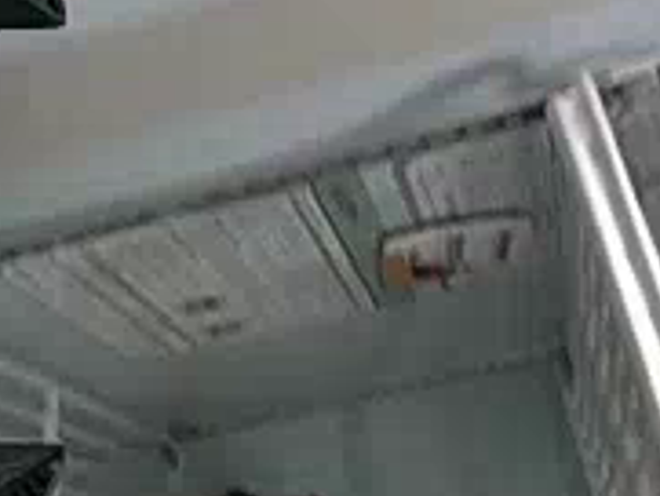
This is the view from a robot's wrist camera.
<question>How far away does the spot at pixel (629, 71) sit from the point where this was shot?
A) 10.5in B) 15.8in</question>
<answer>A) 10.5in</answer>
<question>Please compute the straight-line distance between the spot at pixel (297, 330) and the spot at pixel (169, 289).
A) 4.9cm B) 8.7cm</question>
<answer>B) 8.7cm</answer>
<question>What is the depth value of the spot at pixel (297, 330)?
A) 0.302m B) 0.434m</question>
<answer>B) 0.434m</answer>
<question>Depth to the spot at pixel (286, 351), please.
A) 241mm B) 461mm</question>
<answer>B) 461mm</answer>
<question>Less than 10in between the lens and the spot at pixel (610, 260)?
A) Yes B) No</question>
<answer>A) Yes</answer>
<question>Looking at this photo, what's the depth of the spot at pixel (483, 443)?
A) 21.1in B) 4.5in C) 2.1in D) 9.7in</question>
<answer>A) 21.1in</answer>
